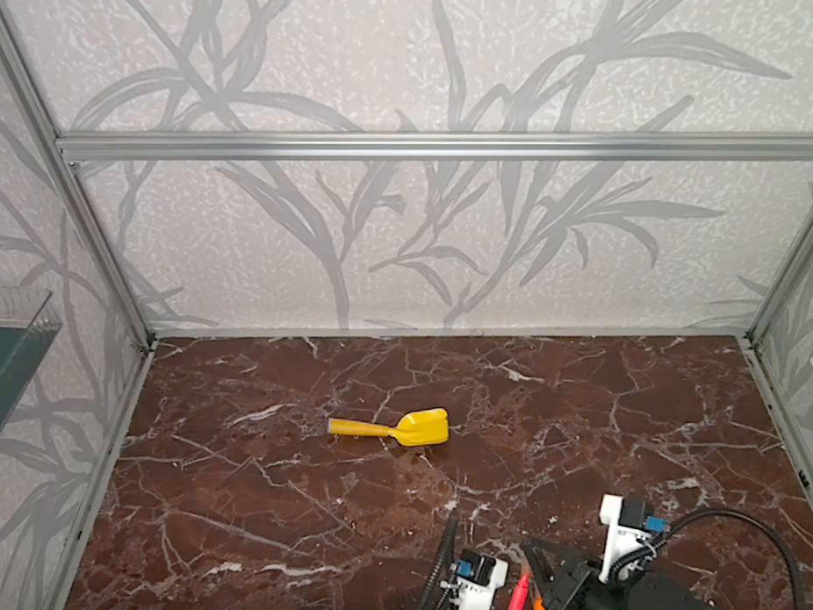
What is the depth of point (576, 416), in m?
1.118
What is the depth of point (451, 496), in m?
1.018
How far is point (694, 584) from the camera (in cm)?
92.6
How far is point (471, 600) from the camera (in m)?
0.673
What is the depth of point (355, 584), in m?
0.928
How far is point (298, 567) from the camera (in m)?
0.940
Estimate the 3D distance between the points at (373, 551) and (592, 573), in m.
0.397
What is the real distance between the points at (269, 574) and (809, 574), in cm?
78.0
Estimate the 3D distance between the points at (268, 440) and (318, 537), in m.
0.208
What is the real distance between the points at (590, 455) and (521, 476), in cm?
12.5
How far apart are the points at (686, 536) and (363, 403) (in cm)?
56.3
